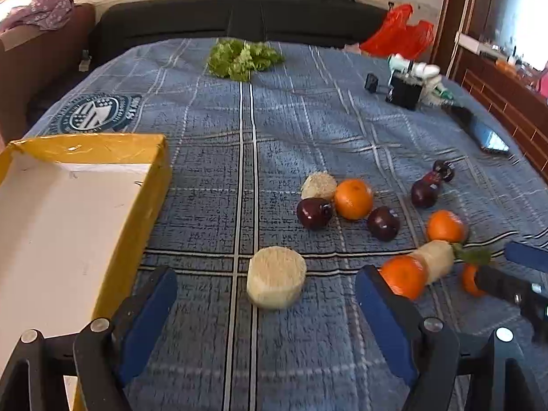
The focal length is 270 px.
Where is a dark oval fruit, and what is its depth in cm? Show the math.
Location: (315, 213)
Edges: (296, 213), (333, 213)
Apparent span = 333 - 296 = 37 px
Actual span: about 2.9 cm
Distance = focal length * actual span / apparent span = 270 * 2.9 / 37 = 21.2 cm
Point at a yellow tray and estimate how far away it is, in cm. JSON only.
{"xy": [41, 247], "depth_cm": 17.4}
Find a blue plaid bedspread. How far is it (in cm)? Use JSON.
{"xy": [241, 387], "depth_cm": 12.8}
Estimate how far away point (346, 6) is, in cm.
119.7
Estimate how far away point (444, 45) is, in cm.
118.6
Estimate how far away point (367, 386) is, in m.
0.128
